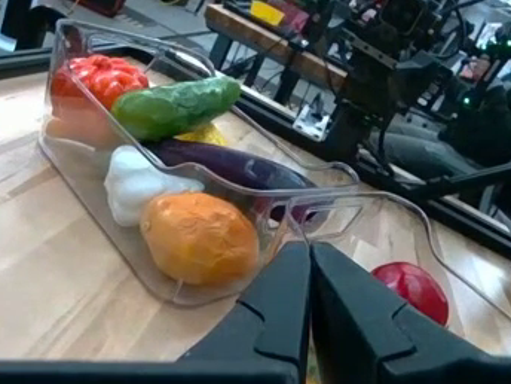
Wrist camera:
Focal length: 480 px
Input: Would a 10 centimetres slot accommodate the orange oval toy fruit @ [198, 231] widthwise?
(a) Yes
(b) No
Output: a
